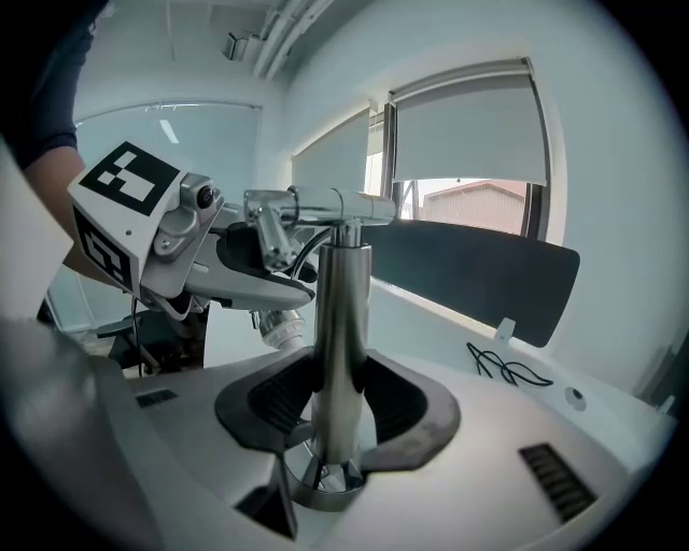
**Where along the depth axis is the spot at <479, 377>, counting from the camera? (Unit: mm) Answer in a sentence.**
The range from the camera to the spot at <479, 377> is 219 mm.

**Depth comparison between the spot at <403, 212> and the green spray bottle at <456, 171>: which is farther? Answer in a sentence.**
I don't see any green spray bottle in this image.

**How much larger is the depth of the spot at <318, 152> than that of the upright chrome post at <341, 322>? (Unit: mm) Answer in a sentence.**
In this image, the spot at <318, 152> is behind the upright chrome post at <341, 322> by roughly 1151 mm.

